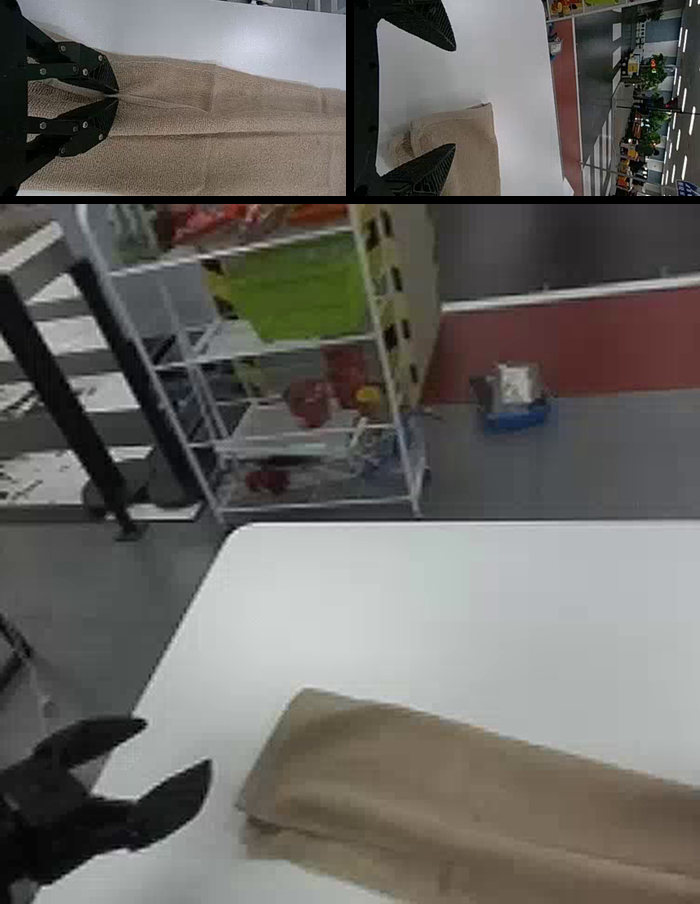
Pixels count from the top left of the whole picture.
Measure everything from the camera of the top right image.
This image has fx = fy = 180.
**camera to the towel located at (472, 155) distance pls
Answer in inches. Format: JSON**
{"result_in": 13}

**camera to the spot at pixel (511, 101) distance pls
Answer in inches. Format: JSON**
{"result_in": 17}

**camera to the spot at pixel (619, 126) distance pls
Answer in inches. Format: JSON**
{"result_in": 312}

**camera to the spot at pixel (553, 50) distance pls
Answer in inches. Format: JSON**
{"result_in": 83}

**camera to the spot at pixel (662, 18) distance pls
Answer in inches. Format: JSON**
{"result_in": 433}

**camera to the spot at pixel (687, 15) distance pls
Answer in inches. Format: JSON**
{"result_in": 368}

